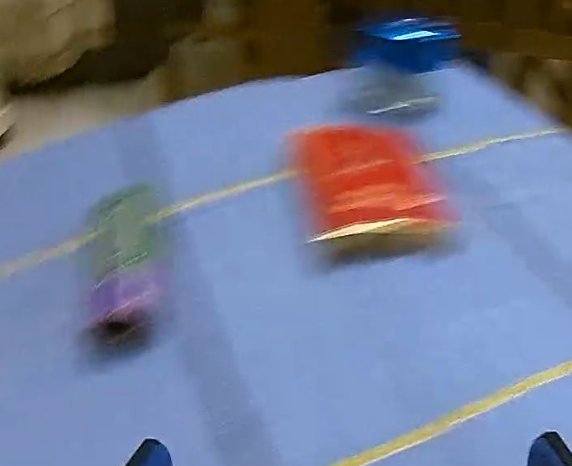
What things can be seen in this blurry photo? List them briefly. Red packet, green-and-purple item, shiny blue-topped item, striped cloth, gripper tips
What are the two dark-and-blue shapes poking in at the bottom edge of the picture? Gripper fingertips
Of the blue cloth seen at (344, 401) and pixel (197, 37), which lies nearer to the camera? Of pixel (197, 37) and the blue cloth seen at (344, 401), the one nearer the lens is the blue cloth seen at (344, 401).
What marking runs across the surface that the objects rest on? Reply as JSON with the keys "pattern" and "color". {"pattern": "thin stripes", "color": "yellow"}
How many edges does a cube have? 12 edges
